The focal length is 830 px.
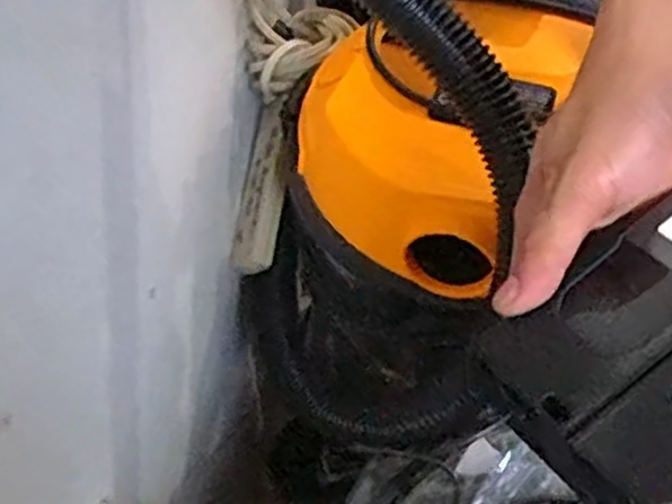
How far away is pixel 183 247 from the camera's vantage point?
599mm

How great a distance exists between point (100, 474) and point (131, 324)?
0.291ft

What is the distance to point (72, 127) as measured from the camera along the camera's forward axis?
41.8cm

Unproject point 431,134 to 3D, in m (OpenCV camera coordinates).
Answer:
(0.063, -0.077, 0.538)

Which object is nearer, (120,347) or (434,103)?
(120,347)

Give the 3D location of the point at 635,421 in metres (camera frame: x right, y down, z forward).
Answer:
(0.109, 0.062, 0.293)

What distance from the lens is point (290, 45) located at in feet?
2.208

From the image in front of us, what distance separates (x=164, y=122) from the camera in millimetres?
550

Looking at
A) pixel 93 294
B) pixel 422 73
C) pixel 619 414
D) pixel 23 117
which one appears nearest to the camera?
pixel 619 414

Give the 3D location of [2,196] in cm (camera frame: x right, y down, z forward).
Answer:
(-14.6, -2.4, 37.4)

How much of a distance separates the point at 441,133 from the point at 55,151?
24.3 centimetres

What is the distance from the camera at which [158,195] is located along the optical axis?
54.9cm

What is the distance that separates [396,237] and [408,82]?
0.111m

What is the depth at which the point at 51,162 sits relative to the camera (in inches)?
15.84

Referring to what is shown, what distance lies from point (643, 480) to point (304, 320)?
46.2 cm

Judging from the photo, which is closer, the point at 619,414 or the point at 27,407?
the point at 619,414

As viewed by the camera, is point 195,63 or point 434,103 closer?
point 434,103

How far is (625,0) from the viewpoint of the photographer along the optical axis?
1.077ft

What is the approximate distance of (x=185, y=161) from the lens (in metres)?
0.596

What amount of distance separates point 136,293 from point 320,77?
0.218 metres

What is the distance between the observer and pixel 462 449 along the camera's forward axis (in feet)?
1.653

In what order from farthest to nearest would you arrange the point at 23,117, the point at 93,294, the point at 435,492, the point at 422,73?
the point at 422,73 > the point at 435,492 > the point at 93,294 > the point at 23,117

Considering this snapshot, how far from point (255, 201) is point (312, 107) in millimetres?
145
